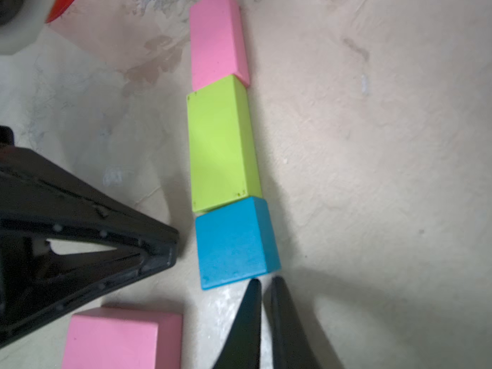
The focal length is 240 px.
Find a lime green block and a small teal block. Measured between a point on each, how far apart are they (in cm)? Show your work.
Lime green block: pixel (224, 171), depth: about 10.7 cm
Small teal block: pixel (236, 237), depth: about 9.6 cm
Gap across the image: about 2.5 cm
Depth gap = 10.7 - 9.6 = 1.1 cm
Straight-line distance = sqrt(gap across the image^2 + depth gap^2) = sqrt(2.5^2 + 1.1^2) = 2.7 cm
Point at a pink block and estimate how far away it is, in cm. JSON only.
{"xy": [118, 341], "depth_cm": 10.5}
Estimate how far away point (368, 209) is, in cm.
9.5
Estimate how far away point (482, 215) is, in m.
0.081
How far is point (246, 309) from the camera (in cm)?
7.8
